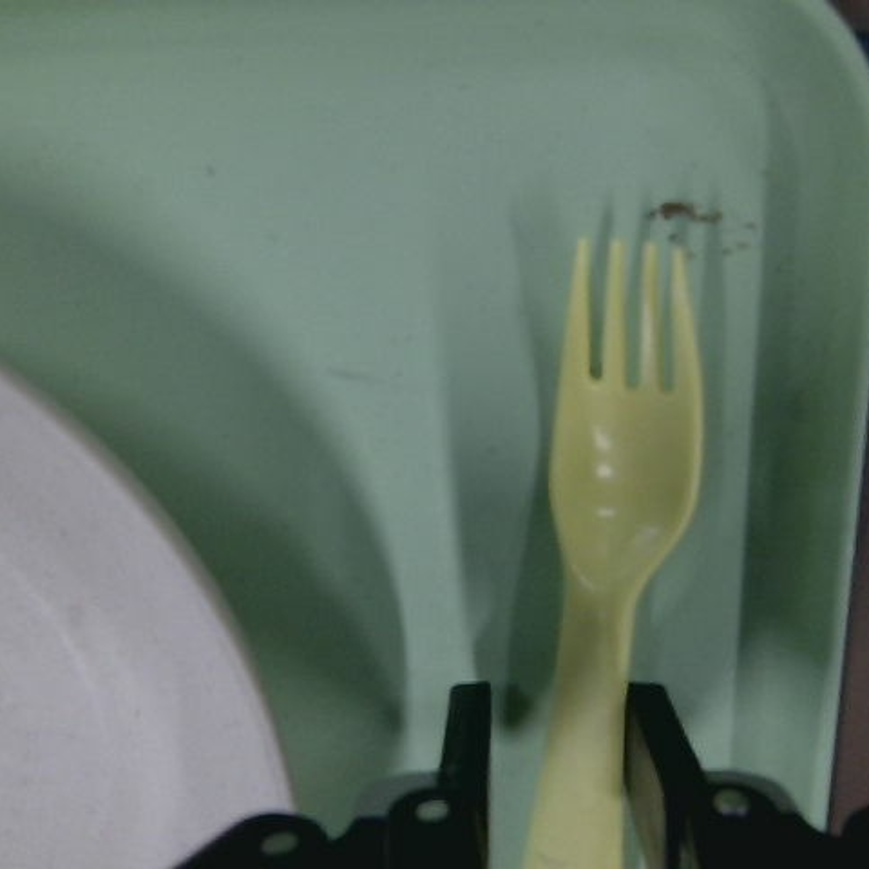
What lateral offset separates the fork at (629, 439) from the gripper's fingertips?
right 1.1 centimeters
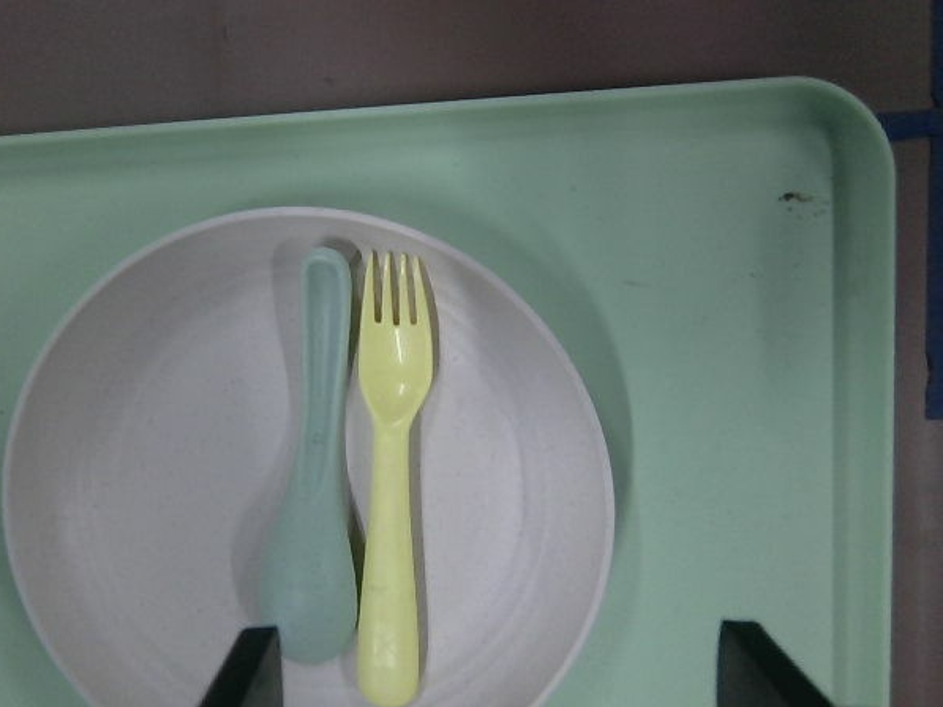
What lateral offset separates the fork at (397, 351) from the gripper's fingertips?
left 2.7 centimeters
